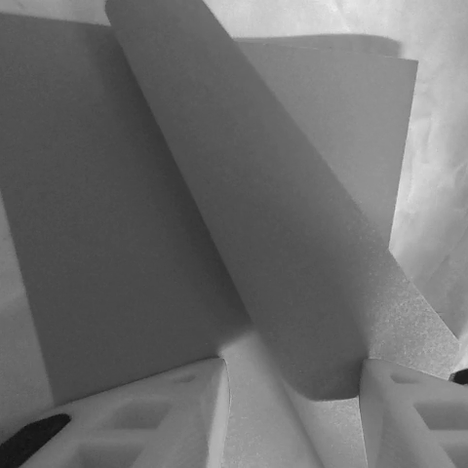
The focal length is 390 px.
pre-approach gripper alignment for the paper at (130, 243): 0.029 m left and 0.041 m up
